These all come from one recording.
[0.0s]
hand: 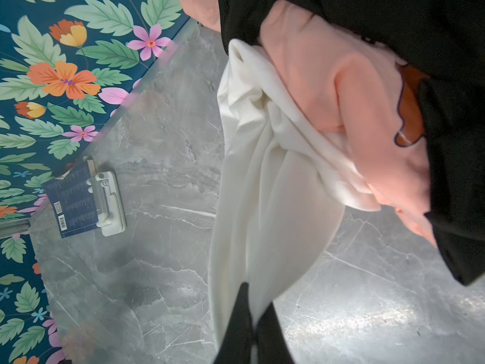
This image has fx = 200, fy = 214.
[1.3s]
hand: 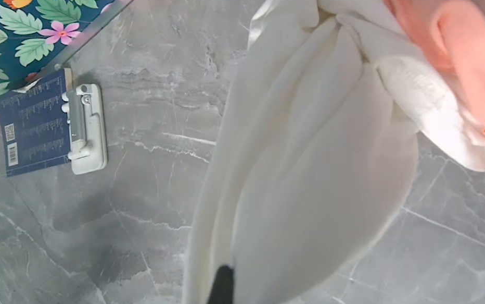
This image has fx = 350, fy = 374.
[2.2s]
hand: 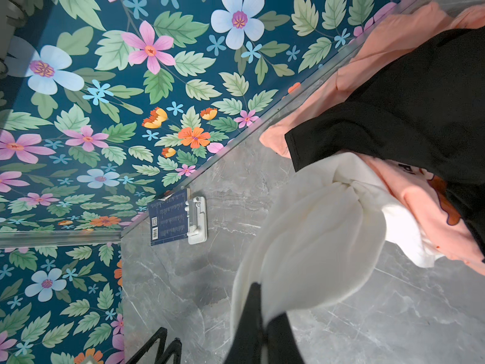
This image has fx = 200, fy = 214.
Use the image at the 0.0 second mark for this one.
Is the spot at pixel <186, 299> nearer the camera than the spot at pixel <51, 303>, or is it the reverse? the spot at pixel <186, 299>
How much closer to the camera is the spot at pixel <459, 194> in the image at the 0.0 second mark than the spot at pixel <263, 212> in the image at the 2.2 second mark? 34.6cm
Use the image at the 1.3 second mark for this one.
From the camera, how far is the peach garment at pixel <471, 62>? 18.5cm
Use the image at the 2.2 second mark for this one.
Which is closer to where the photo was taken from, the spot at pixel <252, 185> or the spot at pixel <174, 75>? the spot at pixel <174, 75>
